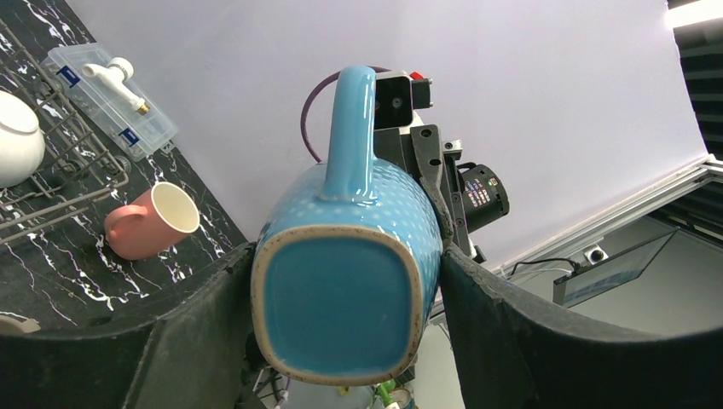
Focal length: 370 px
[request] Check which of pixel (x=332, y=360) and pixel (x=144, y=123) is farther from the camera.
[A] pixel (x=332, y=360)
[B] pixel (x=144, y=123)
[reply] [B] pixel (x=144, y=123)
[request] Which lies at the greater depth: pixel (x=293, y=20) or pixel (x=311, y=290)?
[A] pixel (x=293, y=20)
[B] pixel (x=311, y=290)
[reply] [A] pixel (x=293, y=20)
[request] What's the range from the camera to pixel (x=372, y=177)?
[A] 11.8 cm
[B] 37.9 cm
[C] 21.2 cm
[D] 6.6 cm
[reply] [A] 11.8 cm
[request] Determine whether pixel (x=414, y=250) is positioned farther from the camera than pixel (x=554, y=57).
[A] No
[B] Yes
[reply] [A] No
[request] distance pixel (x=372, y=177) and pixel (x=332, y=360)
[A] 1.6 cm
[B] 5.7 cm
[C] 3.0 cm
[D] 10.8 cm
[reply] [B] 5.7 cm
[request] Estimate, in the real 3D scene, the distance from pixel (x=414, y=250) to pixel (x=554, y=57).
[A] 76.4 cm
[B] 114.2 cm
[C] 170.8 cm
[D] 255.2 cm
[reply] [A] 76.4 cm
